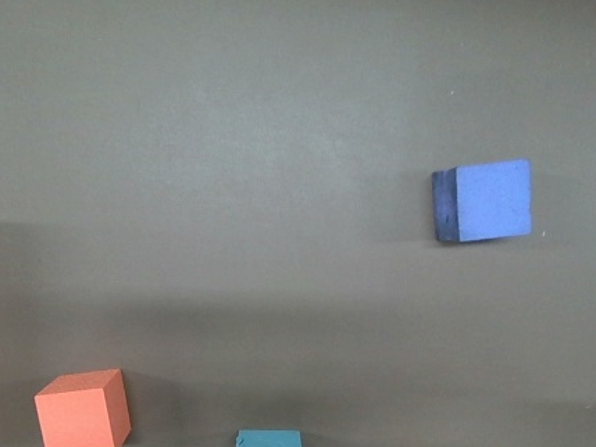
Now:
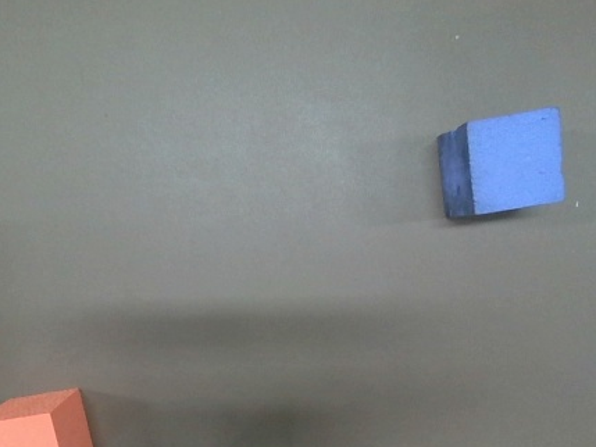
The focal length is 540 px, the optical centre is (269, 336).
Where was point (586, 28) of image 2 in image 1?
[557, 91]
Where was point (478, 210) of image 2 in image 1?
[462, 238]
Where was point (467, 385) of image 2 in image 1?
[447, 379]
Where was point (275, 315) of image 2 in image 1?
[290, 314]
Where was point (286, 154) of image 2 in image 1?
[307, 181]
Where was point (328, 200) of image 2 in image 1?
[339, 221]
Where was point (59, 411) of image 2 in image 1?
[108, 387]
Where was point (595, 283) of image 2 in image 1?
[555, 299]
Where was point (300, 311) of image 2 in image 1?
[311, 312]
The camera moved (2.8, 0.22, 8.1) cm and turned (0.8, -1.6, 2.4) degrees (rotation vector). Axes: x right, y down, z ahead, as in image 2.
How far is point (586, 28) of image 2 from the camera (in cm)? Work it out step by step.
Same point in image 1: (557, 91)
Lens distortion: small
Corrected for the turn = (557, 91) rotated by (-0.8, 1.6, -2.4) degrees = (564, 84)
Shift in y = 84 - 28 = 56 px
Pixels from centre = 84 - 336 = -252 px
Depth = (focal length * move down - pixels from centre * move ahead) / shift = (540 * 0.22 - (-252) * 8.1) / 56 = (118.8 - (-2041.2)) / 56 = 2160 / 56 = 38.6 cm
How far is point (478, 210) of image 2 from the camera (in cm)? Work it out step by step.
Same point in image 1: (462, 238)
Lens distortion: small
Corrected for the turn = (462, 238) rotated by (-0.8, 1.6, -2.4) degrees = (474, 236)
Shift in y = 236 - 210 = 26 px
Pixels from centre = 236 - 336 = -100 px
Depth = (focal length * move down - pixels from centre * move ahead) / shift = (540 * 0.22 - (-100) * 8.1) / 26 = (118.8 - (-810)) / 26 = 928.8 / 26 = 35.7 cm
